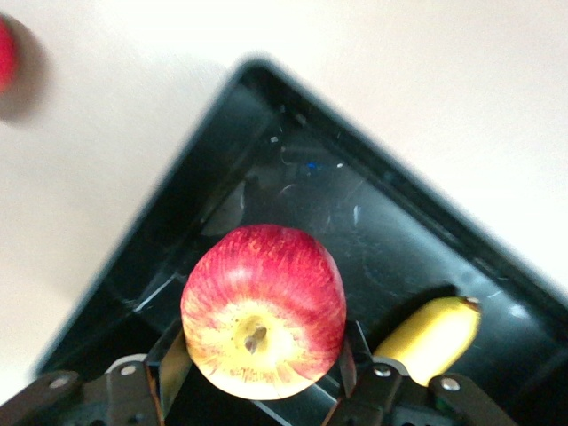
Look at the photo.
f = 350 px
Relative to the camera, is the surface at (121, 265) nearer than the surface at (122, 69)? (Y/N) Y
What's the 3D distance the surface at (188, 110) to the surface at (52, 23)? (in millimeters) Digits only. 128
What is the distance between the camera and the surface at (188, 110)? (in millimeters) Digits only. 271
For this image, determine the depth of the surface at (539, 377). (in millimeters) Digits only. 273
